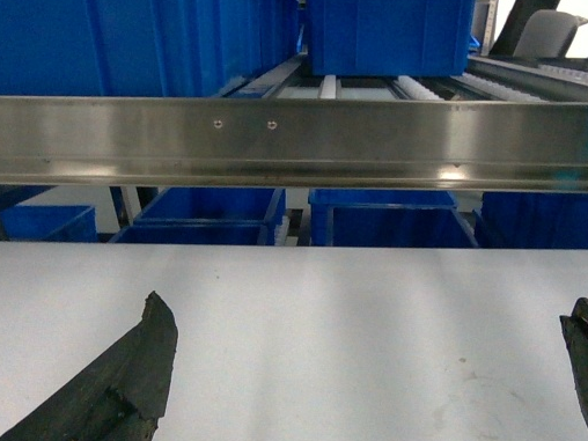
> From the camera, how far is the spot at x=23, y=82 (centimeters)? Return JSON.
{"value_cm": 52.4}
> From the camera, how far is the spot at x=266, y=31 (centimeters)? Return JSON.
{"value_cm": 89.5}
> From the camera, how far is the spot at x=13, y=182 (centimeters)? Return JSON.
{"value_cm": 54.8}
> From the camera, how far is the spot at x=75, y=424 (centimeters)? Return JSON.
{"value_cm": 7.7}
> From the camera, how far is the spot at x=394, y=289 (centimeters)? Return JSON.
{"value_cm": 51.1}
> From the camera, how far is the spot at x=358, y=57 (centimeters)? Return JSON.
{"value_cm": 93.9}
